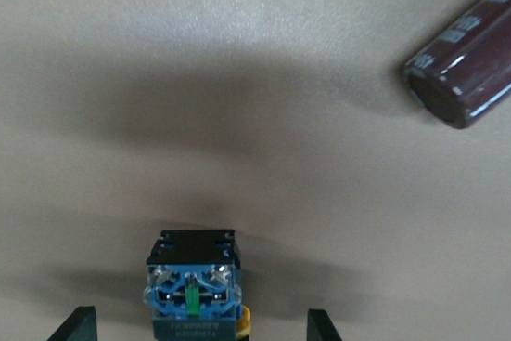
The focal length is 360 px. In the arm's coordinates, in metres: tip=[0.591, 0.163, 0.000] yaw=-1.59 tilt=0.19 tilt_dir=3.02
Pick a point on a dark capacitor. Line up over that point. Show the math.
Dark capacitor: pixel (470, 68)
Spot straight below the gripper: (205, 317)
Offset right in the picture: about 0.085 m
Offset up in the picture: about 0.107 m
Picture right, in the arm's axes = (cos(yaw), sin(yaw)) = (cos(-1.59), sin(-1.59)) = (-0.019, -1.000)
Picture up, in the arm's axes = (-sin(yaw), cos(yaw)) = (1.000, -0.019)
Move = offset right * picture right + offset up * picture up = 0.085 * (-0.019, -1.000) + 0.107 * (1.000, -0.019) = (0.105, -0.087) m
Goal = tip + move = (0.591, 0.163) + (0.105, -0.087) = (0.696, 0.076) m
Distance to move = sqrt(0.105^2 + (-0.087)^2) = 0.136 m
Lined up to begin with (within 0.02 m)? 0.136 >= 0.02, so no
